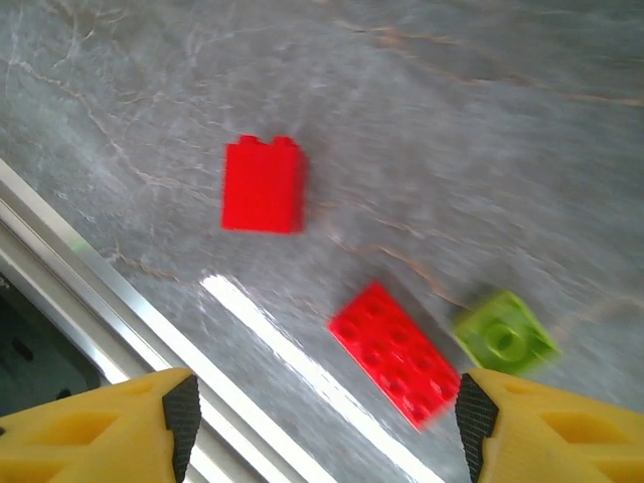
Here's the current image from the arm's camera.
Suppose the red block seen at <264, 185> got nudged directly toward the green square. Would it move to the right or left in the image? Right.
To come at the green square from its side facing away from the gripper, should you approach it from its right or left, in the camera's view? Right.
